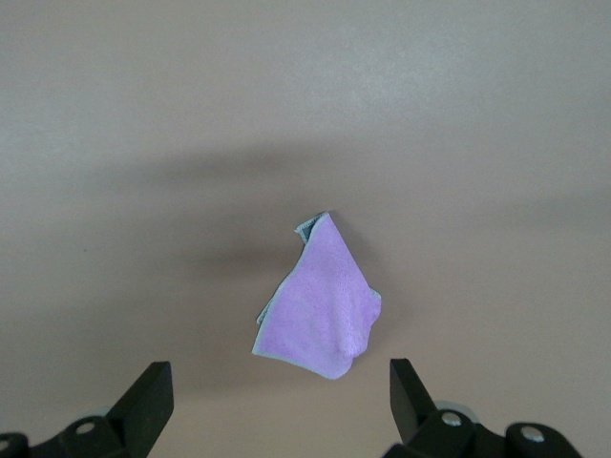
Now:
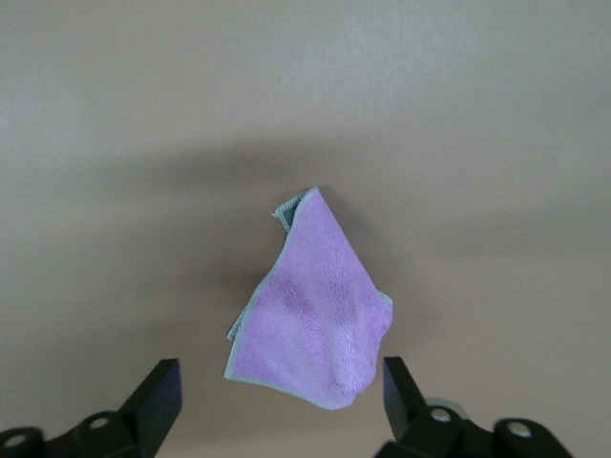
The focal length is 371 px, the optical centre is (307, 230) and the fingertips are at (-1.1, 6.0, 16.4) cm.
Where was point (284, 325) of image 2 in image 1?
[300, 312]
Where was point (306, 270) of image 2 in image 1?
[319, 272]
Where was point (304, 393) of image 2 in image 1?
[313, 366]
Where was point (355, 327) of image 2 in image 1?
[354, 312]
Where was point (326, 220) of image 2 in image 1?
[334, 237]
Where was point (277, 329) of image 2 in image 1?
[295, 316]
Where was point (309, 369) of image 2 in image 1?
[319, 345]
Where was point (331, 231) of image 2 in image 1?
[338, 244]
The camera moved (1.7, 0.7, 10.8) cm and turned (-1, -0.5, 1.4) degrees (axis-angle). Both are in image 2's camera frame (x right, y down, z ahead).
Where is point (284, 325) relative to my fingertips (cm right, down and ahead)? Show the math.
In image 1: (300, 312)
Lens distortion: small
With the camera's turn undone = (300, 312) rotated by (1, 0.5, -1.4) degrees = (305, 305)
Shift in x = 305 - 284 = 21 px
Pixels from centre = 305 - 307 = -2 px
Depth = (focal length × move right - pixels from centre × move ahead) / shift = (371 × 1.7 - (-2) × 10.8) / 21 = (630.7 - (-21.6)) / 21 = 652.3 / 21 = 31.1 cm
Right of the camera = (x - centre x) × depth / focal length = (284 - 307) × 31.1 / 371 = -1.9 cm
Down from the camera = (y - centre y) × depth / focal length = (325 - 230) × 31.1 / 371 = 8.0 cm
Offset = (right, down, depth) - fingertips = (-1.9, 8.0, 31.1) - (-1.1, 6.0, 16.4) = (-0.8, 2.0, 14.7) cm
Between the fingers? no
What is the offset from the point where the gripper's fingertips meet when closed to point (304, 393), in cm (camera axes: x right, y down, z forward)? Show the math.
In image 1: (313, 366)
Lens distortion: small
With the camera's turn undone = (313, 366) rotated by (1, 0.5, -1.4) degrees = (319, 359)
Shift in y = 359 - 393 = -34 px
Pixels from centre = 359 - 230 = 129 px
Depth = (focal length × move down - pixels from centre × move ahead) / shift = (371 × 0.7 - 129 × 10.8) / (-34) = (259.7 - 1393.2) / (-34) = -1133.5 / (-34) = 33.3 cm
Right of the camera = (x - centre x) × depth / focal length = (304 - 307) × 33.3 / 371 = -0.3 cm
Down from the camera = (y - centre y) × depth / focal length = (393 - 230) × 33.3 / 371 = 14.6 cm
Offset = (right, down, depth) - fingertips = (-0.3, 14.6, 33.3) - (-1.1, 6.0, 16.4) = (0.8, 8.6, 16.9) cm
Between the fingers? no
